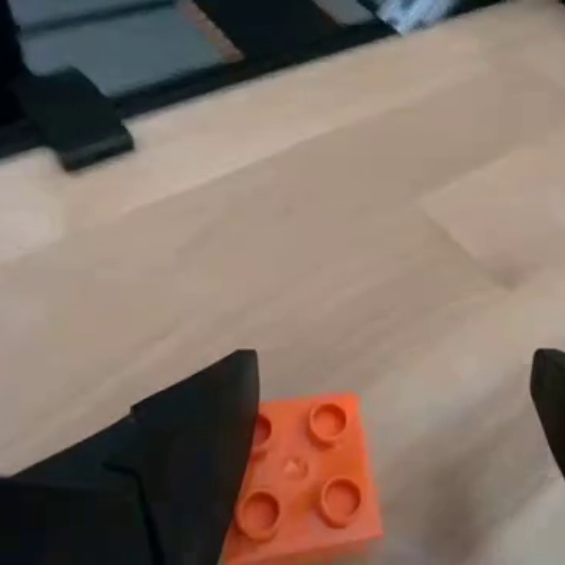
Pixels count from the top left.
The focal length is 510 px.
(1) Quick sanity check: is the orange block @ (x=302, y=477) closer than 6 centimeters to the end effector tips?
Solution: yes
